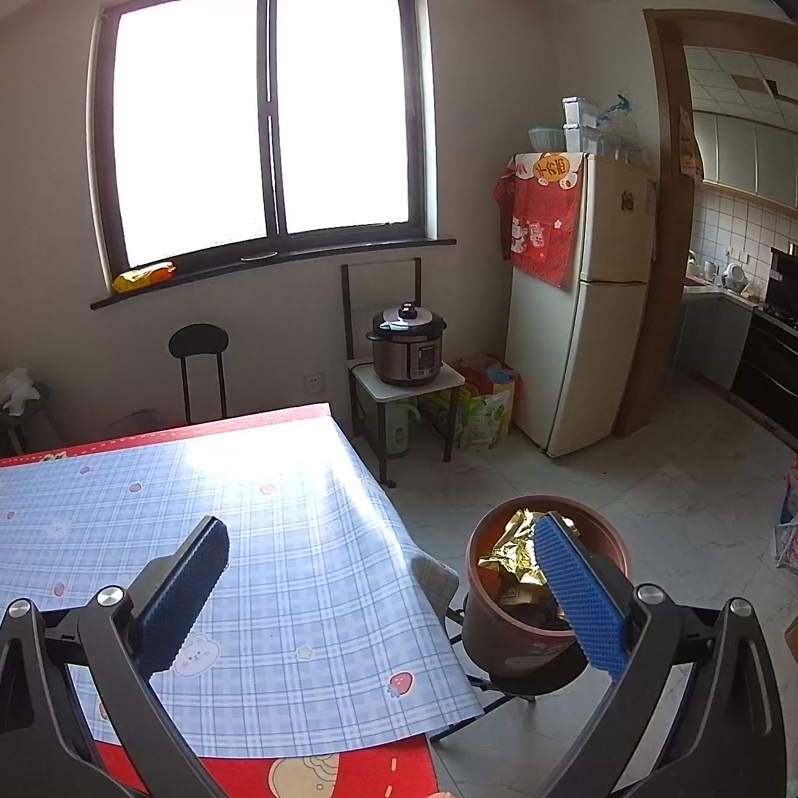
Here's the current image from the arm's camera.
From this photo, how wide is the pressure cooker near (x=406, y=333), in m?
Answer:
I'd estimate 0.267 metres.
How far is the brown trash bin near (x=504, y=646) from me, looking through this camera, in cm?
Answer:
Its depth is about 45.1 centimetres.
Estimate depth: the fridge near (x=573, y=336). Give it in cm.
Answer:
It's roughly 135.6 centimetres from the lens.
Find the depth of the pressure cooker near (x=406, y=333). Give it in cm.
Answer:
I'd estimate 131.6 centimetres.
